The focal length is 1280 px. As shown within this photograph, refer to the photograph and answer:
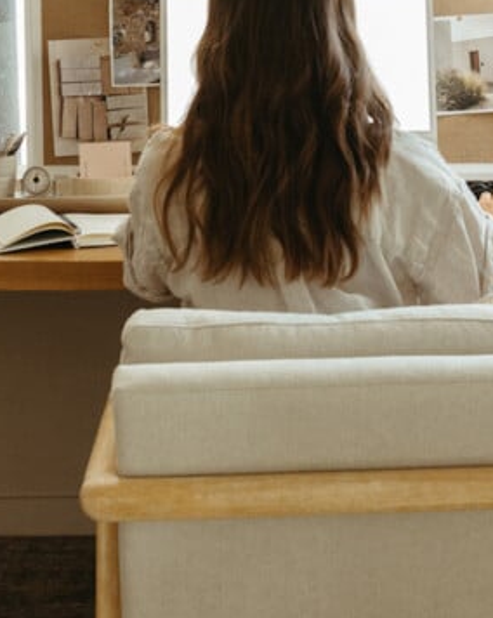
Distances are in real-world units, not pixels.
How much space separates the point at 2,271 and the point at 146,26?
2.66ft

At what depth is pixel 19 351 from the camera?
287 cm

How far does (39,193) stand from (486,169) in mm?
965

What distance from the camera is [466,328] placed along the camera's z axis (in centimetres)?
135

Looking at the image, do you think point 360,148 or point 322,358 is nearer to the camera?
point 322,358

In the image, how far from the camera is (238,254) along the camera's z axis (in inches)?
64.0

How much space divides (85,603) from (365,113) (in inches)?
54.5

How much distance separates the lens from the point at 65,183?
8.28 ft

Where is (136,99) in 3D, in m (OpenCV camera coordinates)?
(-0.24, -0.45, 2.72)

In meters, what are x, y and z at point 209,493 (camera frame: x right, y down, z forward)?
(-0.04, 0.18, 1.27)

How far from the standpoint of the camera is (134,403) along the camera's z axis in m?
1.26

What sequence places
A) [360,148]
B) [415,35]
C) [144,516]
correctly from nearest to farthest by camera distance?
1. [144,516]
2. [360,148]
3. [415,35]

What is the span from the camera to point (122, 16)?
2.69 m

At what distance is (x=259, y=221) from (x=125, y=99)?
120 cm

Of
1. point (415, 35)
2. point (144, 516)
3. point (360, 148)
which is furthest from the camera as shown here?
point (415, 35)

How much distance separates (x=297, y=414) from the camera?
50.1 inches

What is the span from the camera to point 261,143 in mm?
1598

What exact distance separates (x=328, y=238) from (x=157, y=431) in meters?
0.43

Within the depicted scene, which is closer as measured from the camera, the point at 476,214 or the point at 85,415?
the point at 476,214

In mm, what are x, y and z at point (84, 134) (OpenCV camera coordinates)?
(-348, -373, 2718)

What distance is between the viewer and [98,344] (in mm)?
2866

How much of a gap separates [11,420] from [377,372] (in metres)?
1.76
